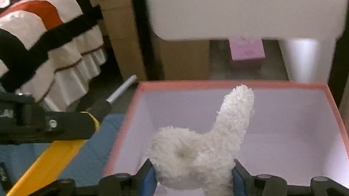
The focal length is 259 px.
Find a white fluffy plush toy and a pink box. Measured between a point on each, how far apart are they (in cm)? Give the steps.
White fluffy plush toy: pixel (204, 149), depth ≈ 13.3 cm
Pink box: pixel (246, 48), depth ≈ 116.5 cm
Gap across the image ≈ 37.9 cm
Depth gap = 116.5 − 13.3 = 103.2 cm
Straight-line distance = √(gap across the image² + depth gap²) = √(37.9² + 103.2²) = 109.9 cm
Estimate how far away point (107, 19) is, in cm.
97.5
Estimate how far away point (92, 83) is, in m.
1.225
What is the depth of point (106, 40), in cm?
117.1
